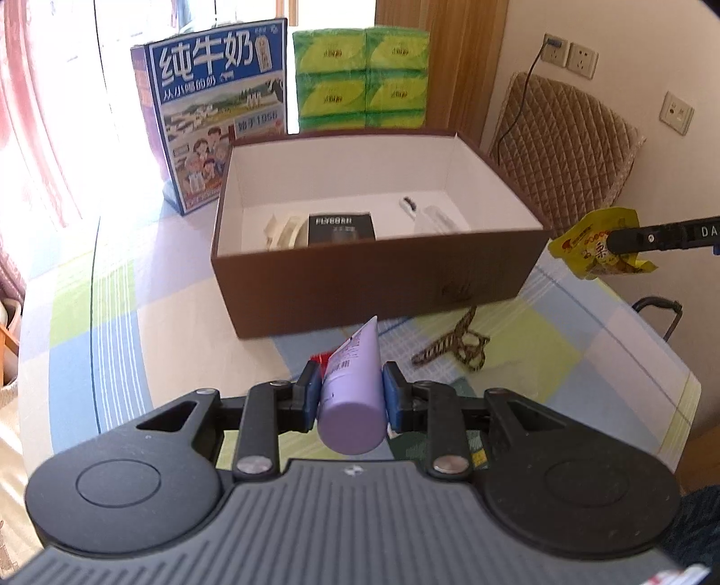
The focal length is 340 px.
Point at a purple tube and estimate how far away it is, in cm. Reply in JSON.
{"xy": [351, 413], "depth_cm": 10.8}
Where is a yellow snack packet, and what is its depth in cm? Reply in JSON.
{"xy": [581, 246], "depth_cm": 22.1}
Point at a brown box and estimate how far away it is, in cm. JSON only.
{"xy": [403, 273], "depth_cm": 31.4}
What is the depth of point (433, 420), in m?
0.08
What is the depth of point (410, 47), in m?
0.51
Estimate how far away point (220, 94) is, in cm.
40.0
